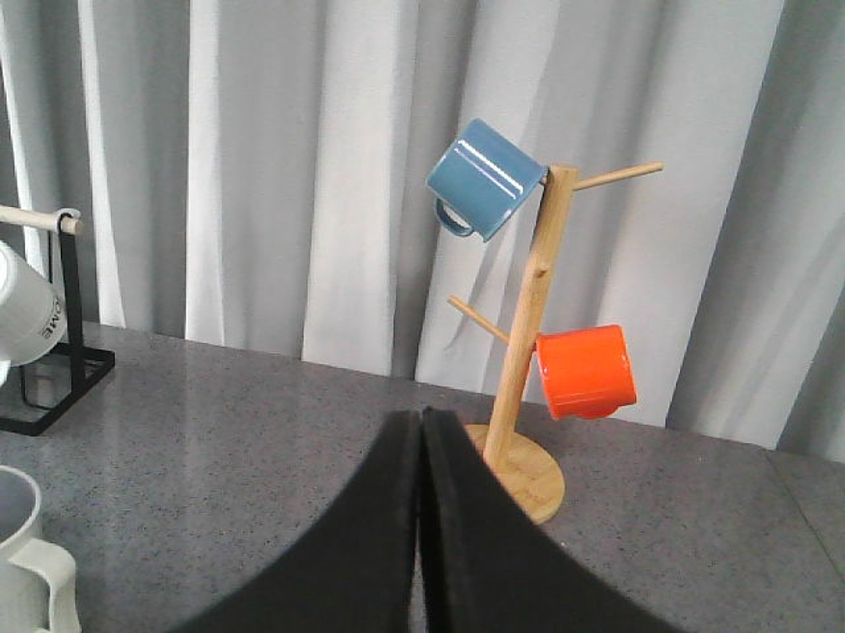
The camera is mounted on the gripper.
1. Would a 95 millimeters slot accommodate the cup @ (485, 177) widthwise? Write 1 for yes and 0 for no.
1
